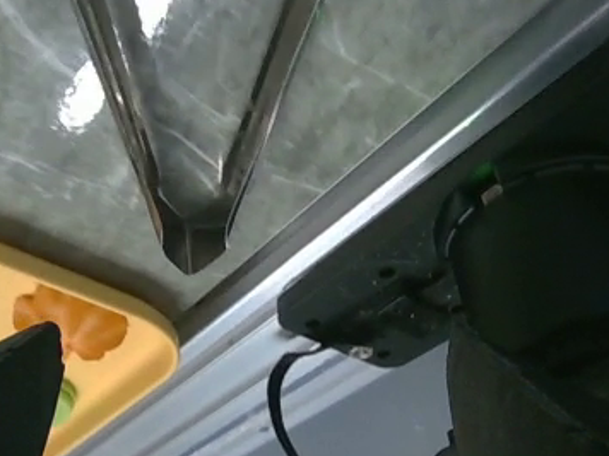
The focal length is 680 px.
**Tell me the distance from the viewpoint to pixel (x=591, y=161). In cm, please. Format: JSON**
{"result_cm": 19.7}

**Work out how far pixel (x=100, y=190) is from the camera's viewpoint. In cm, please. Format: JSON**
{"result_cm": 21.5}

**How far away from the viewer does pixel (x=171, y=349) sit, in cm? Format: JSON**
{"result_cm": 26.4}

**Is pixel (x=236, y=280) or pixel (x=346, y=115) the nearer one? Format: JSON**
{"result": "pixel (x=346, y=115)"}

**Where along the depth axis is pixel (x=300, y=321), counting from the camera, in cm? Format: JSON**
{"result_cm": 26.5}

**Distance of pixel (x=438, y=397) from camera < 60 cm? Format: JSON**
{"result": true}

